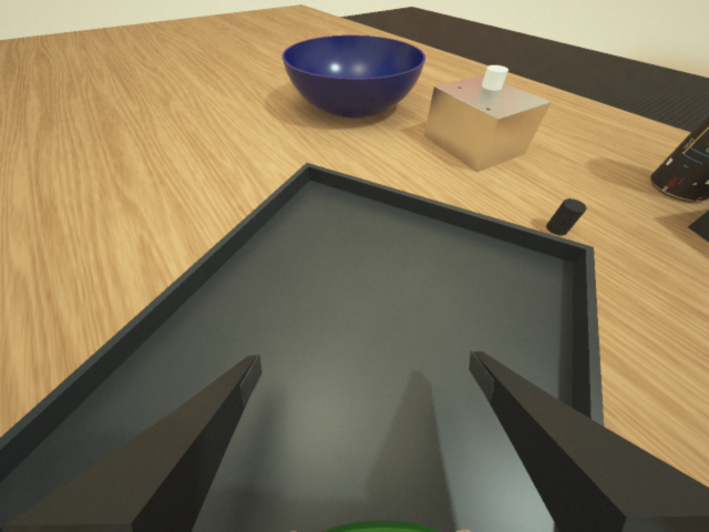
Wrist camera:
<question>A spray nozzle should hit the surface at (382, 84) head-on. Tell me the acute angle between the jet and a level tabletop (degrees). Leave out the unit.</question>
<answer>10</answer>
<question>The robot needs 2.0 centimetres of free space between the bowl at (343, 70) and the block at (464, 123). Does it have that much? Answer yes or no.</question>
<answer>yes</answer>
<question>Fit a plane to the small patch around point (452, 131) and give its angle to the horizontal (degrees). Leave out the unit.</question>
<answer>90</answer>
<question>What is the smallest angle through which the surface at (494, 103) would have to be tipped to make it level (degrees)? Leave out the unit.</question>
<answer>1</answer>
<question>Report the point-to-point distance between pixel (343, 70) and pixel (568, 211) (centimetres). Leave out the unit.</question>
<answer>40.3</answer>
